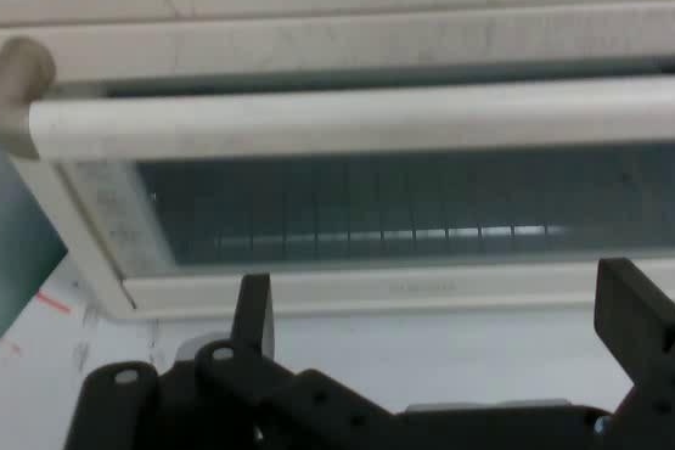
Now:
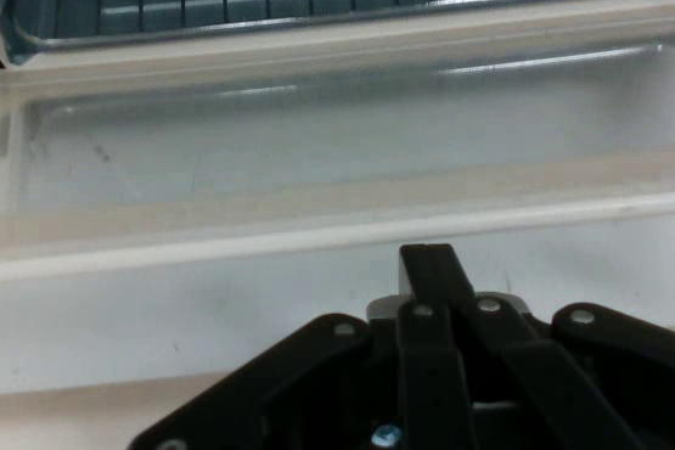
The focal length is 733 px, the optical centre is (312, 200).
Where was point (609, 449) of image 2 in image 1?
on the gripper
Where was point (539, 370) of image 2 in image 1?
on the gripper
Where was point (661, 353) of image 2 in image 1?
on the gripper
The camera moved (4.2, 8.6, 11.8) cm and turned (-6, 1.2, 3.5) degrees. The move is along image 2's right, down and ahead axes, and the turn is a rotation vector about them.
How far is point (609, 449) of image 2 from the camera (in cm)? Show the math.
Match in image 1: it moves with the camera, so can't triangulate
Depth ≈ 9.7 cm
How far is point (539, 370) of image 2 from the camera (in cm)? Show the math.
Match in image 1: it moves with the camera, so can't triangulate
Depth ≈ 11.6 cm
